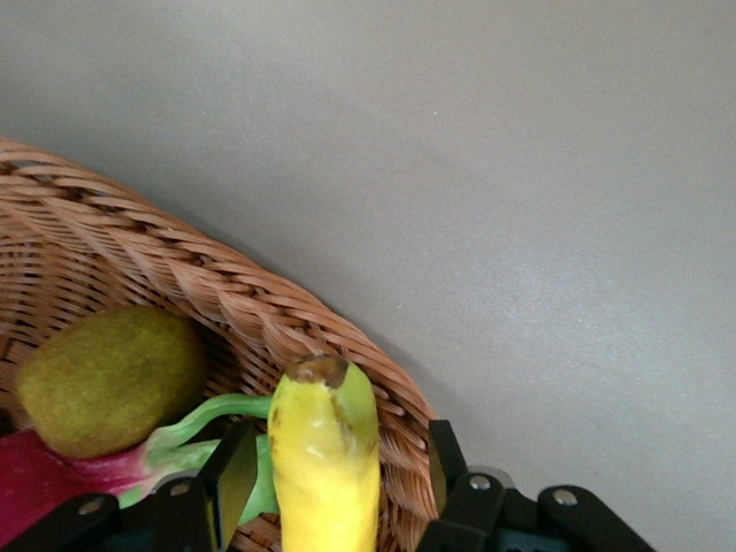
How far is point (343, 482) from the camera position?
14.0 centimetres

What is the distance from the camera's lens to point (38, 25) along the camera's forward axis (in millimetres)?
218

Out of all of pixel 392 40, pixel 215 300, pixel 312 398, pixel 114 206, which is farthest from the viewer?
pixel 392 40

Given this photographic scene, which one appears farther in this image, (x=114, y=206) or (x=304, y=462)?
(x=114, y=206)

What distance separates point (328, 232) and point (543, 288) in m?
0.11

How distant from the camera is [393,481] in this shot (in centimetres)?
18.8

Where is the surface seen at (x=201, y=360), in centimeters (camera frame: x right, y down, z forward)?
(-7.5, 3.7, 19.8)

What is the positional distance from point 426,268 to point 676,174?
131 mm

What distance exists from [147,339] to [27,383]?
0.144 ft

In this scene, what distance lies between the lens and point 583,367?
0.732 feet

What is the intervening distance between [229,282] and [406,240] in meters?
0.09

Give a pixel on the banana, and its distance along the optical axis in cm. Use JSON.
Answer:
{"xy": [326, 460], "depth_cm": 13.7}

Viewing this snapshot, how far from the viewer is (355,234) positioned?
221mm

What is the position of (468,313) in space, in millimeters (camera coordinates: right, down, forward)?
(49, 18, 223)

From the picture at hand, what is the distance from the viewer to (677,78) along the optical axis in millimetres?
213

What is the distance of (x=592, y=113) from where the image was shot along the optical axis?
0.21 m

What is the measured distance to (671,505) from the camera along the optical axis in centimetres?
22.7

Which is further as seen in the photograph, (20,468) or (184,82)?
(184,82)
